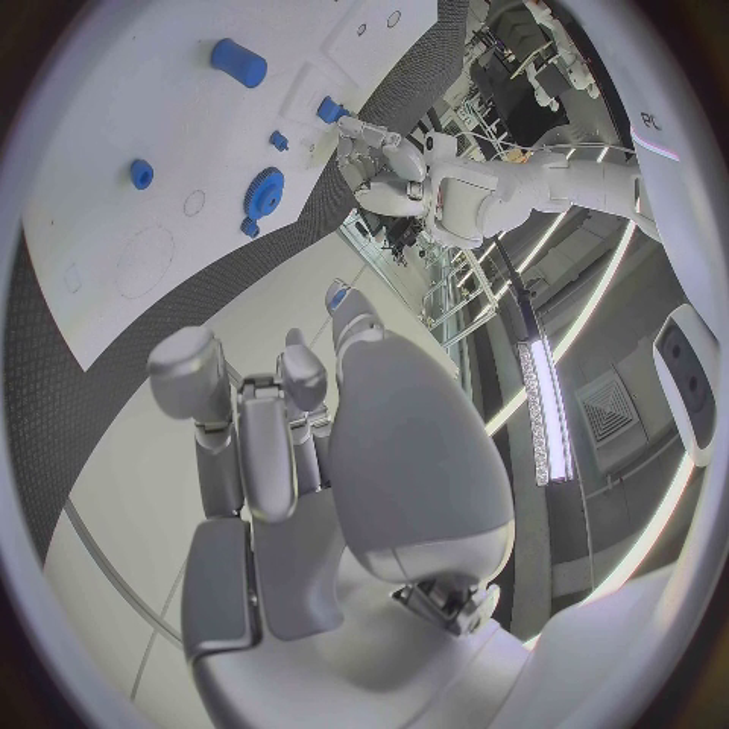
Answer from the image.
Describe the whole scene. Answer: A gray and white robot hand fills the foreground, seen through a round fisheye view. Beyond it, several blue parts lie on a white surface with a dark textured edge, and another white robotic hand reaches toward one of them. The background shows a room with strip lights and equipment.
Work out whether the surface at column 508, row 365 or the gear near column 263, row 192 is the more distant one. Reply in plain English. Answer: Of the surface at column 508, row 365 and the gear near column 263, row 192, the one with the larger depth is the surface at column 508, row 365.
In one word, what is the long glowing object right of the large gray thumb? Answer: Light
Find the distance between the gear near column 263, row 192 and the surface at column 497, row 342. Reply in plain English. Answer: The Euclidean distance from the gear near column 263, row 192 to the surface at column 497, row 342 measures 2740 millimetres.
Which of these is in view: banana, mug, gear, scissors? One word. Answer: Gear
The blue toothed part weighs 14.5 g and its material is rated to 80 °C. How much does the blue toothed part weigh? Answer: The blue toothed part weighs 14.5 g.
